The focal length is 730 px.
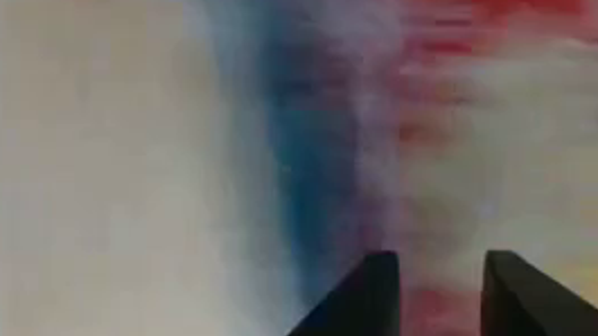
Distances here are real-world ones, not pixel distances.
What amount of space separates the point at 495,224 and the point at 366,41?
4.5 centimetres

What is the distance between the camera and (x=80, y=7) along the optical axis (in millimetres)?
142

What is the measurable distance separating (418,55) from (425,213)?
0.031 metres

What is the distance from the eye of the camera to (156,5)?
0.472ft

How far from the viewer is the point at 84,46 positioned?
0.474ft

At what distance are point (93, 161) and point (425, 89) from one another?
0.222ft

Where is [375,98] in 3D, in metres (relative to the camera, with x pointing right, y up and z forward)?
(0.015, 0.013, 0.138)

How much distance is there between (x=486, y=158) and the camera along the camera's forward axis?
5.55 inches

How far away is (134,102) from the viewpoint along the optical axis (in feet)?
0.488

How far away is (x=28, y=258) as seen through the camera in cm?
15.4

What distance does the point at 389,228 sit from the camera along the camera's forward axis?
144 mm

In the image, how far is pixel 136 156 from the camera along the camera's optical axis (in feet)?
0.499

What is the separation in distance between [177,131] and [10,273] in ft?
0.147

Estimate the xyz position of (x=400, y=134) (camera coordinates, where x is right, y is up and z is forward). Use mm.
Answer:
(20, 7, 139)

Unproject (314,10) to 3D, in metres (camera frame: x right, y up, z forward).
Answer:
(0.003, 0.029, 0.135)

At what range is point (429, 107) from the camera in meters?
0.138

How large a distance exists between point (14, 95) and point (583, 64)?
0.361ft

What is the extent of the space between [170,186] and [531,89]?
76mm
